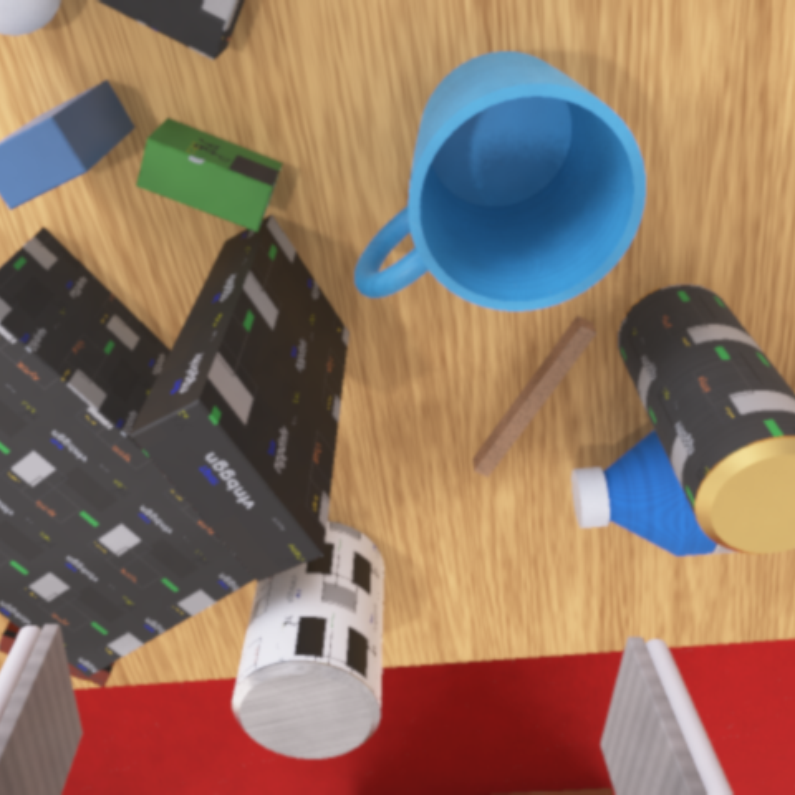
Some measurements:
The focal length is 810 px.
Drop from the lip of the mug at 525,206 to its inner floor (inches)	3
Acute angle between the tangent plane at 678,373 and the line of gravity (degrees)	0
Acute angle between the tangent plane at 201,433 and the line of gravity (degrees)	90
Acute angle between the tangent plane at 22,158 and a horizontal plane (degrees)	0
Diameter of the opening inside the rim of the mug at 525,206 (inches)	3
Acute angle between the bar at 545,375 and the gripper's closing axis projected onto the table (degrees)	65
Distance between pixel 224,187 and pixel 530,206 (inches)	5
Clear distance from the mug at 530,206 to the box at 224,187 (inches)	2
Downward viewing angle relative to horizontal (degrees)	58
